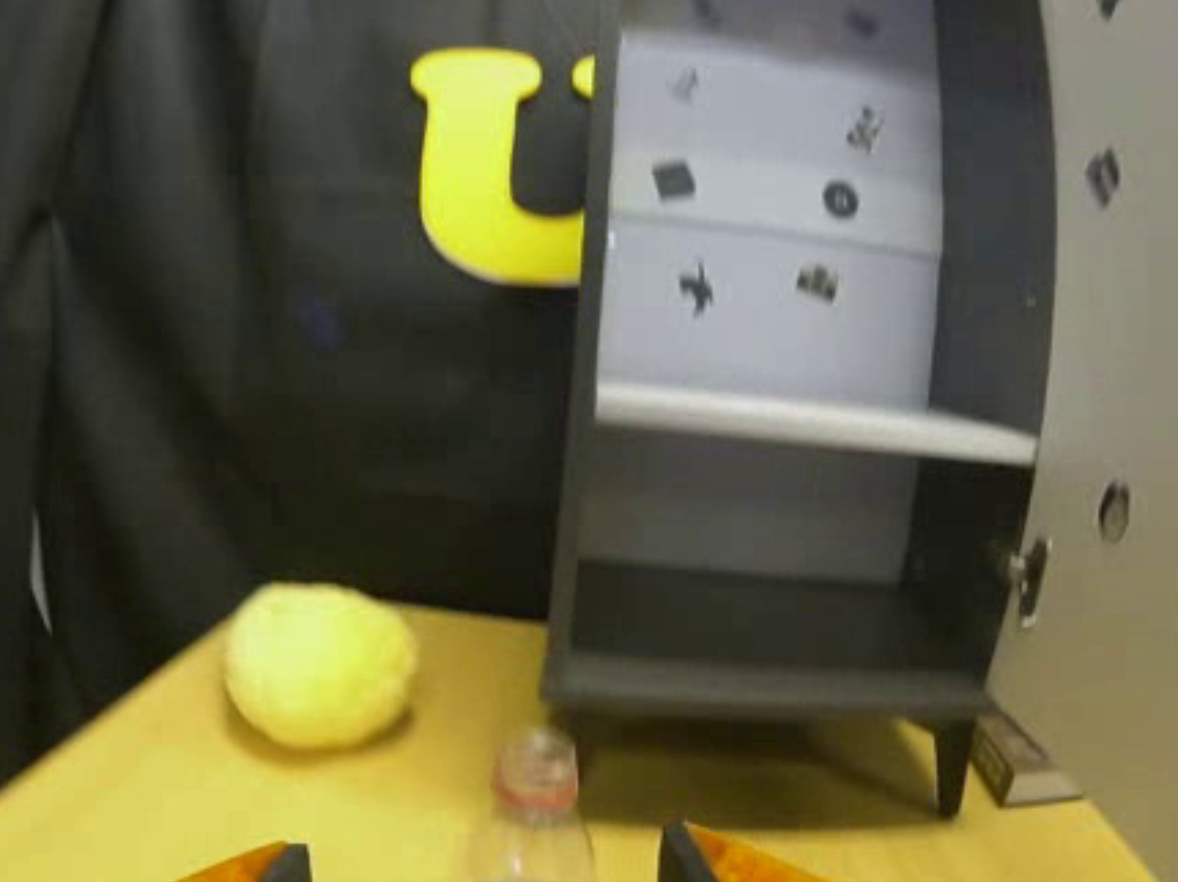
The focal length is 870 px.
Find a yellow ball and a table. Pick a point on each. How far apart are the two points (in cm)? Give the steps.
Yellow ball: at (321, 666), depth ~ 64.1 cm
Table: at (108, 828), depth ~ 50.3 cm
Gap in the image plane ~ 16.9 cm
Depth gap = 64.1 - 50.3 = 13.8 cm
Total distance = sqrt(gap in the image plane**2 + depth gap**2) = sqrt(16.9**2 + 13.8**2) = 21.8 cm
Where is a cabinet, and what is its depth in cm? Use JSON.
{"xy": [779, 253], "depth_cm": 79.2}
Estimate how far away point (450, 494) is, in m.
1.059
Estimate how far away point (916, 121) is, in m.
0.747
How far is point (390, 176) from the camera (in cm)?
104.0
